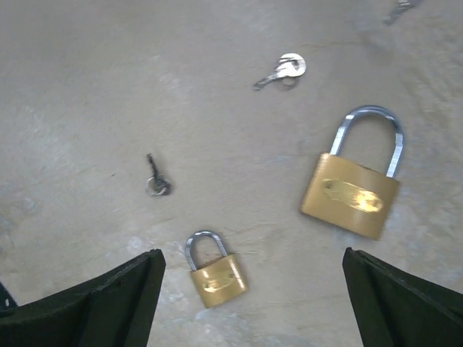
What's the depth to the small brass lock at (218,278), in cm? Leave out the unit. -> 25.4
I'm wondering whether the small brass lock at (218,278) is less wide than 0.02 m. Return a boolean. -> false
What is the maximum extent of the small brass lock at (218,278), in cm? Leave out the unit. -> 5.8
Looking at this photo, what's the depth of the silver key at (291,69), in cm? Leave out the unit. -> 26.2
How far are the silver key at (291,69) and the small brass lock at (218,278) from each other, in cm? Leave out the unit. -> 17.5
